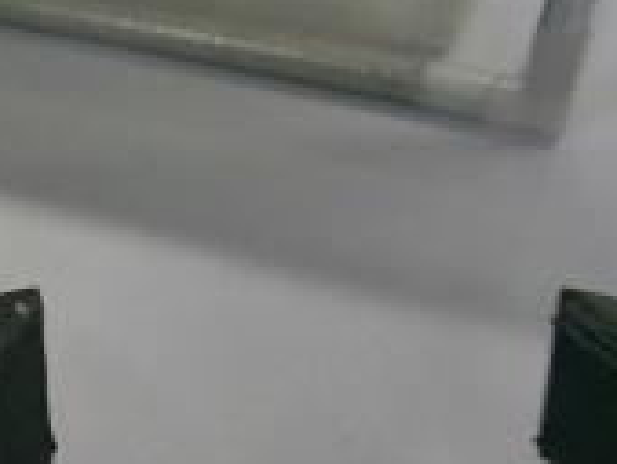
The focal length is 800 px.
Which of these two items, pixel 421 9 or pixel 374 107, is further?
pixel 421 9

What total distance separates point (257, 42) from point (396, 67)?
0.04 meters

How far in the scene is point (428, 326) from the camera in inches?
6.30

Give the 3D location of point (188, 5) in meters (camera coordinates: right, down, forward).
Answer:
(-0.036, -0.067, 0.238)

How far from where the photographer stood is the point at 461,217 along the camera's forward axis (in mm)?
180

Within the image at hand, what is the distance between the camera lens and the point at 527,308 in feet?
0.54

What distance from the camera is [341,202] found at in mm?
184

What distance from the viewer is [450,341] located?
15.8 cm

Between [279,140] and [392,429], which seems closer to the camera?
[392,429]

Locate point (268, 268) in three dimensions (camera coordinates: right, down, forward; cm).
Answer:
(-0.9, 0.8, 17.0)

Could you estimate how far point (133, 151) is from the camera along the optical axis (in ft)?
0.64

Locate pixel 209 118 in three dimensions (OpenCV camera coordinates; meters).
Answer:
(-0.026, -0.029, 0.204)

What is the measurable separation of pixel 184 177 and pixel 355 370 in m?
0.07

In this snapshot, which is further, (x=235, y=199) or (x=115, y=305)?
(x=235, y=199)

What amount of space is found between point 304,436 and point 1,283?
0.07 meters

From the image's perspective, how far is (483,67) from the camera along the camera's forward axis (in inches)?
8.55

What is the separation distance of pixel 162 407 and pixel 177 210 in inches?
2.05

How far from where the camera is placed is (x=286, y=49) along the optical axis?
21.3 cm

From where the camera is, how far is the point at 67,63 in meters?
0.22

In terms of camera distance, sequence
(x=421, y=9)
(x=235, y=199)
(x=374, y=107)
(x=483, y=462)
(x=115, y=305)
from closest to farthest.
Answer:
(x=483, y=462) → (x=115, y=305) → (x=235, y=199) → (x=374, y=107) → (x=421, y=9)

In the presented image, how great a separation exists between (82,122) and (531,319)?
12.0cm

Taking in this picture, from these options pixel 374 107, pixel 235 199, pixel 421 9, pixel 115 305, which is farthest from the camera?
pixel 421 9

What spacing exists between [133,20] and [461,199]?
10.7 cm
